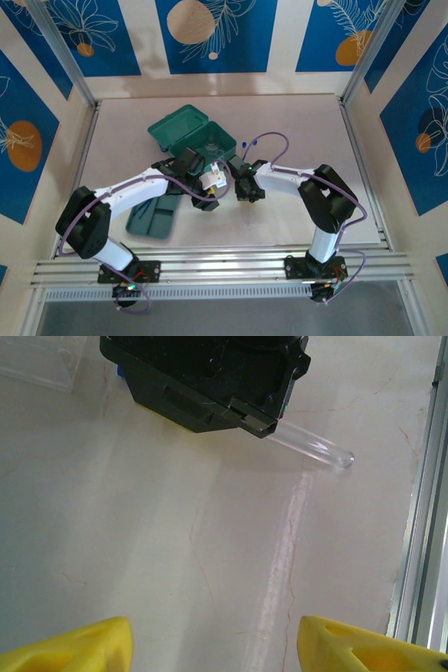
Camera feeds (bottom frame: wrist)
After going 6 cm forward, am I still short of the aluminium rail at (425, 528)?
Yes
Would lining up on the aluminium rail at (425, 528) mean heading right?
Yes
